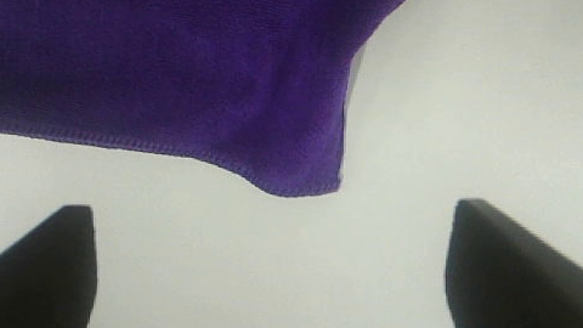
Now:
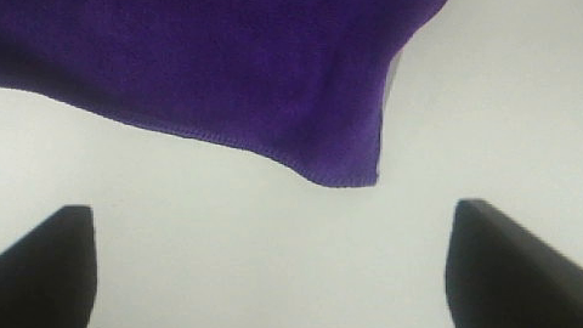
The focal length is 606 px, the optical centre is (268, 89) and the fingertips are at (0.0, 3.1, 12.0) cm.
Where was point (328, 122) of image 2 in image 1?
[281, 126]
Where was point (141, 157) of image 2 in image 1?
[64, 171]
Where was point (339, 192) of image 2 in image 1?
[297, 201]
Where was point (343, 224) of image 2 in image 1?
[303, 233]
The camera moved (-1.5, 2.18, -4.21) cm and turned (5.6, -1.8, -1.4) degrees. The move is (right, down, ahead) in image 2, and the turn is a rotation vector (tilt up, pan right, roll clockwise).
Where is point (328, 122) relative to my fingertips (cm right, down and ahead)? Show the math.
In image 1: (281, 126)
Lens distortion: small
Without the rotation = (281, 126) rotated by (-5.6, 1.8, 1.4) degrees = (299, 187)
Shift in y = 187 - 122 = 65 px
Pixels from centre = 187 - 89 = 98 px
Depth = (focal length * move down - pixels from centre * move ahead) / shift = (606 * 2.18 - 98 * (-4.21)) / 65 = (1321.08 - (-412.58)) / 65 = 1733.66 / 65 = 26.7 cm
Right of the camera = (x - centre x) * depth / focal length = (328 - 268) * 26.7 / 606 = 2.6 cm
Down from the camera = (y - centre y) * depth / focal length = (122 - 89) * 26.7 / 606 = 1.5 cm
Offset = (right, down, depth) - fingertips = (2.6, 1.5, 26.7) - (0.0, 3.1, 12.0) = (2.6, -1.6, 14.7) cm
Between the fingers? no
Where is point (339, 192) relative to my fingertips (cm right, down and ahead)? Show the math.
In image 1: (297, 201)
Lens distortion: small
Without the rotation = (297, 201) rotated by (-5.6, 1.8, 1.4) degrees = (313, 265)
Shift in y = 265 - 192 = 73 px
Pixels from centre = 265 - 89 = 176 px
Depth = (focal length * move down - pixels from centre * move ahead) / shift = (606 * 2.18 - 176 * (-4.21)) / 73 = (1321.08 - (-740.96)) / 73 = 2062.04 / 73 = 28.2 cm
Right of the camera = (x - centre x) * depth / focal length = (339 - 268) * 28.2 / 606 = 3.3 cm
Down from the camera = (y - centre y) * depth / focal length = (192 - 89) * 28.2 / 606 = 4.8 cm
Offset = (right, down, depth) - fingertips = (3.3, 4.8, 28.2) - (0.0, 3.1, 12.0) = (3.3, 1.7, 16.2) cm
Between the fingers? no
